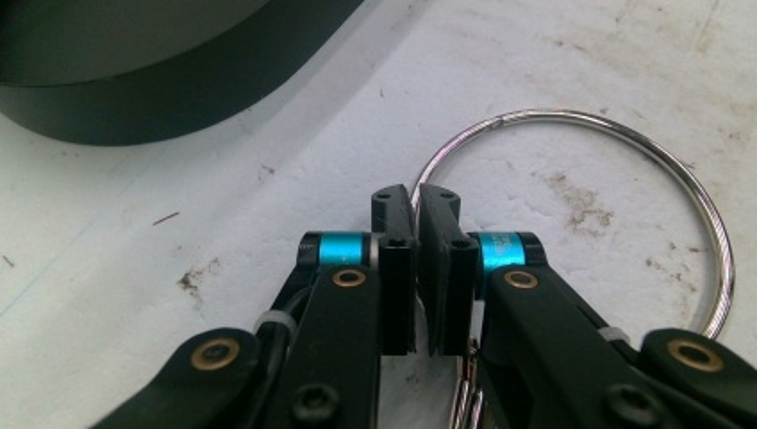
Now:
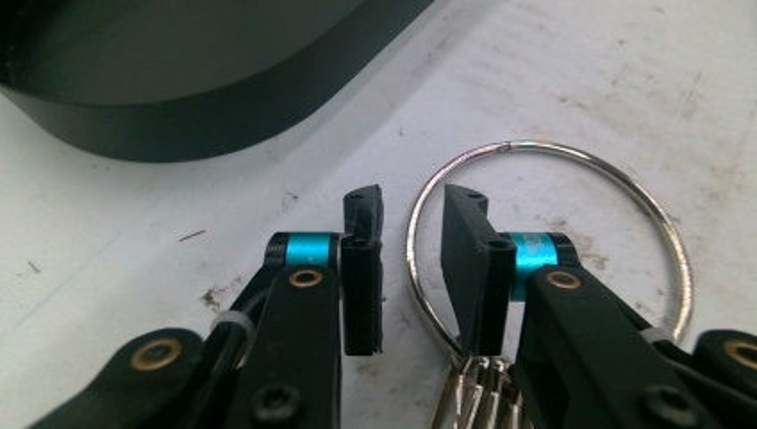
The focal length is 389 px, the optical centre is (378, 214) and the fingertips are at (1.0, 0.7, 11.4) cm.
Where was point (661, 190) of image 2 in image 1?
[672, 134]
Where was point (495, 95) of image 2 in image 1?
[484, 45]
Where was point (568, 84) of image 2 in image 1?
[565, 26]
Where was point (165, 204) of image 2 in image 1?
[137, 188]
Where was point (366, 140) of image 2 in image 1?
[345, 104]
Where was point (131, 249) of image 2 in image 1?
[104, 236]
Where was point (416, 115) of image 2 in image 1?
[398, 73]
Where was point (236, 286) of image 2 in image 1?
[213, 268]
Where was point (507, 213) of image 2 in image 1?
[500, 171]
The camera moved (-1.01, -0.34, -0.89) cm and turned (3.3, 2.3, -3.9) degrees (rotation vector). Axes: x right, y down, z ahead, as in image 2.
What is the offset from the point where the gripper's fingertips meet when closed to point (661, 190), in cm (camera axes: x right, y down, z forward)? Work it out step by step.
Match in image 1: (672, 134)
Lens distortion: small
With the camera's turn undone = (672, 134) rotated by (-3.3, -2.3, 3.9) degrees = (650, 178)
Shift in y = 178 - 190 = -12 px
Pixels from centre = 178 - 214 = -36 px
Depth = (focal length * move down - pixels from centre * move ahead) / shift = (389 * (-0.34) - (-36) * (-0.89)) / (-12) = (-132.26 - 32.04) / (-12) = -164.3 / (-12) = 13.7 cm
Right of the camera = (x - centre x) * depth / focal length = (661 - 378) * 13.7 / 389 = 10.0 cm
Down from the camera = (y - centre y) * depth / focal length = (190 - 214) * 13.7 / 389 = -0.8 cm
Offset = (right, down, depth) - fingertips = (10.0, -0.8, 13.7) - (1.0, 0.7, 11.4) = (9.0, -1.5, 2.3) cm
Between the fingers? no
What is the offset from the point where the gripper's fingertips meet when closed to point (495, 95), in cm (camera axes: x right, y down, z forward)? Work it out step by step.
Match in image 1: (484, 45)
Lens distortion: small
With the camera's turn undone = (484, 45) rotated by (-3.3, -2.3, 3.9) degrees = (475, 79)
Shift in x = 475 - 495 = -20 px
Pixels from centre = 475 - 378 = 97 px
Depth = (focal length * move right - pixels from centre * move ahead) / shift = (389 * (-1.01) - 97 * (-0.89)) / (-20) = (-392.89 - (-86.33)) / (-20) = -306.56 / (-20) = 15.3 cm
Right of the camera = (x - centre x) * depth / focal length = (495 - 378) * 15.3 / 389 = 4.6 cm
Down from the camera = (y - centre y) * depth / focal length = (95 - 214) * 15.3 / 389 = -4.7 cm
Offset = (right, down, depth) - fingertips = (4.6, -4.7, 15.3) - (1.0, 0.7, 11.4) = (3.6, -5.4, 3.9) cm
Between the fingers? no
